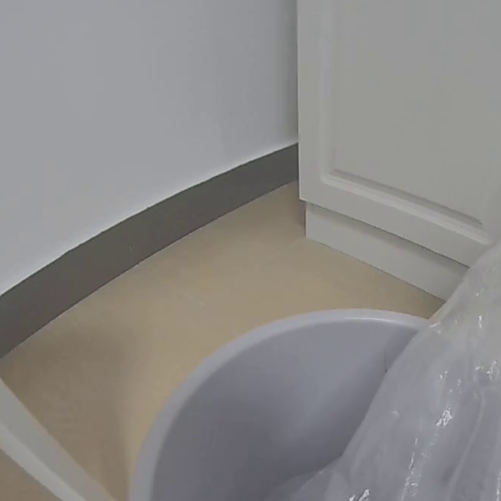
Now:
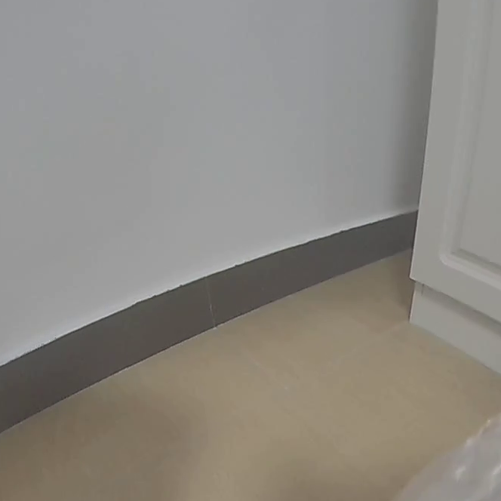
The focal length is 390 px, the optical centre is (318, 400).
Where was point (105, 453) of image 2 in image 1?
[60, 380]
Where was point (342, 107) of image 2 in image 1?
[229, 55]
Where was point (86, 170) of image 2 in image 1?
[9, 145]
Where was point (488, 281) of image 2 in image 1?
[362, 194]
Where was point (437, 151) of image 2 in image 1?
[308, 89]
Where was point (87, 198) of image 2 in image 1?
[13, 169]
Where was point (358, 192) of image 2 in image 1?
[253, 128]
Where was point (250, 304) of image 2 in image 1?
[165, 240]
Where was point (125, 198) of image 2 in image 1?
[45, 164]
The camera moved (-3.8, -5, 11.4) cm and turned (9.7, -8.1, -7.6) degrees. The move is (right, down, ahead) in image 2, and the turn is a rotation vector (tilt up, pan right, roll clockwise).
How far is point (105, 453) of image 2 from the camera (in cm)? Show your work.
Same point in image 1: (60, 380)
Lens distortion: too large to triangulate
Depth by eye ≈ 44.8 cm
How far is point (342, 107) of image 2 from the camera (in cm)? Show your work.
Same point in image 1: (229, 55)
Lens distortion: too large to triangulate
Depth by eye ≈ 56.9 cm
